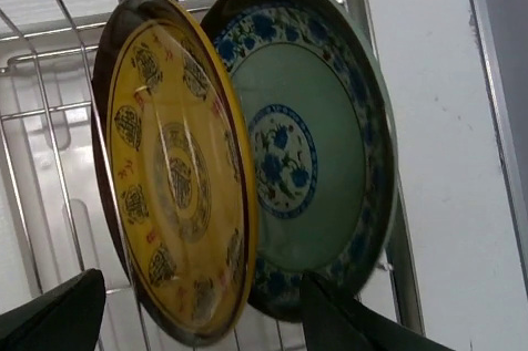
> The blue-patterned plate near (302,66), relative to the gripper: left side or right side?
right
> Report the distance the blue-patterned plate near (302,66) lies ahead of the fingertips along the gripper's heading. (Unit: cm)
8.6 centimeters
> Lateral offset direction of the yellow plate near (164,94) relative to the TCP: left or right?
left
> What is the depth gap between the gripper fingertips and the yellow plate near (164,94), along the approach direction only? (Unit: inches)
3.6 inches
